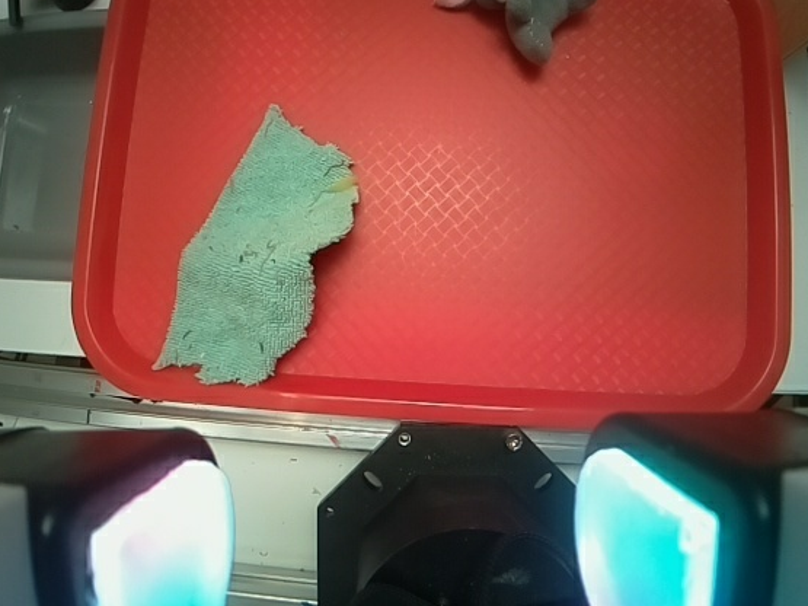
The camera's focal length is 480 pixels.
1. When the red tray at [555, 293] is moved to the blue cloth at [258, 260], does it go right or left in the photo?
left
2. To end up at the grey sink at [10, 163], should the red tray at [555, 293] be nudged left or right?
left
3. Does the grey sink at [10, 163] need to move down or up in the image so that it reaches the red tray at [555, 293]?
down
